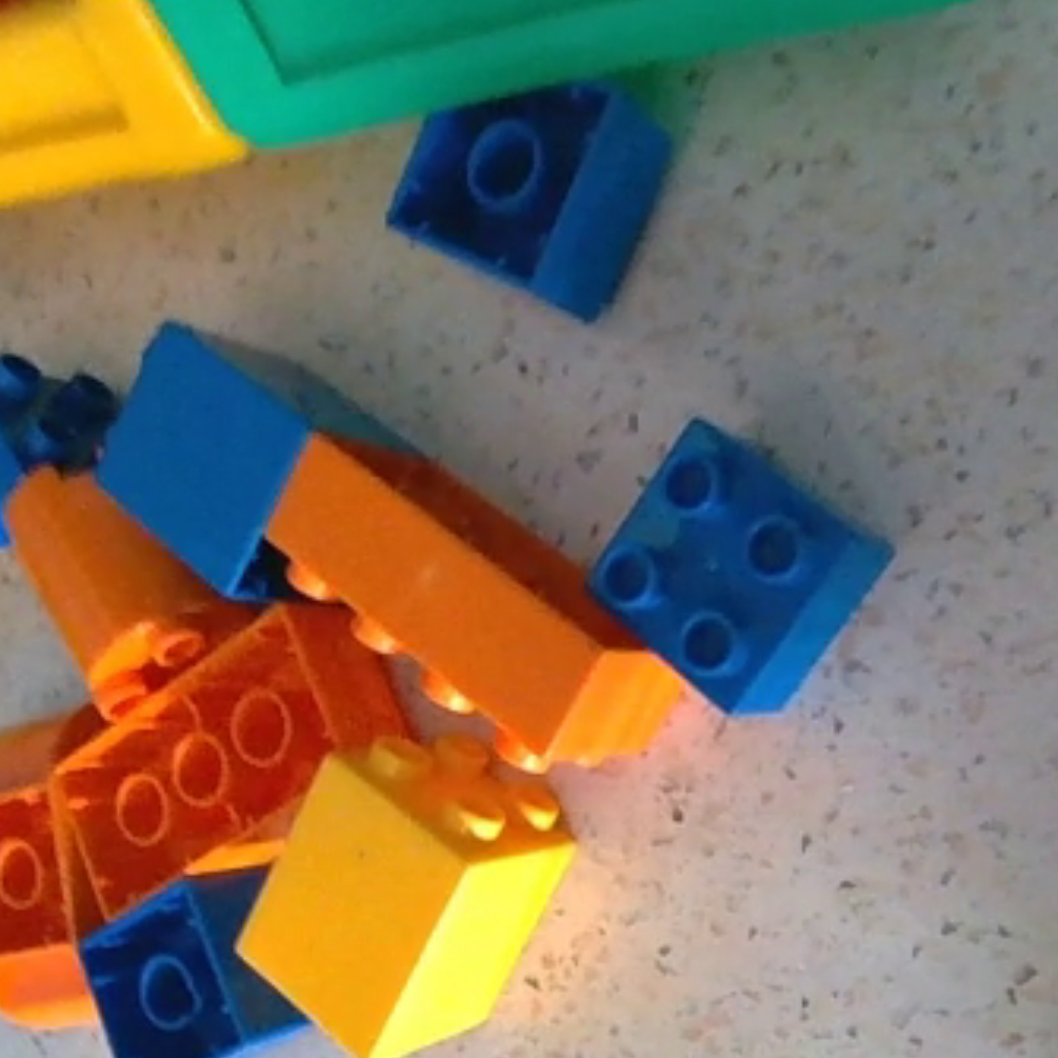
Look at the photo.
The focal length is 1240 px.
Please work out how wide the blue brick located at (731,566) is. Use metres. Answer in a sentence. The true width of the blue brick located at (731,566) is 0.035 m.
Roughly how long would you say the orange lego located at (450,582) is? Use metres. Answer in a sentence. Measured end to end, the orange lego located at (450,582) is approximately 0.069 m.
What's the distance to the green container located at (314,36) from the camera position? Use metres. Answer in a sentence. Along the camera's viewing axis, the green container located at (314,36) is 0.181 m out.
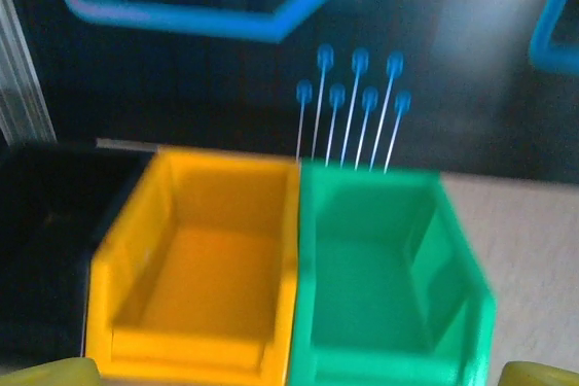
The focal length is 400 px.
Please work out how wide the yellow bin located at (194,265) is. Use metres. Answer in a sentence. The true width of the yellow bin located at (194,265) is 0.120 m.
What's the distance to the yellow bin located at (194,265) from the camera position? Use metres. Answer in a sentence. Along the camera's viewing axis, the yellow bin located at (194,265) is 0.347 m out.
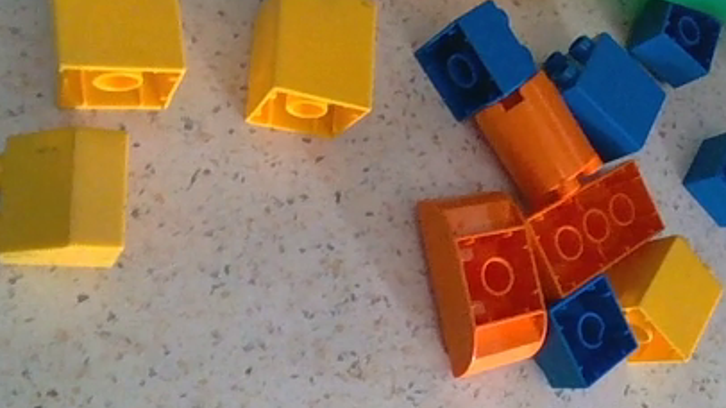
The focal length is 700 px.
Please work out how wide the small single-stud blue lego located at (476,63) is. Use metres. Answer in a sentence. The true width of the small single-stud blue lego located at (476,63) is 0.035 m.
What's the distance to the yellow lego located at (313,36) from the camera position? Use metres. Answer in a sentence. Along the camera's viewing axis, the yellow lego located at (313,36) is 0.210 m out.
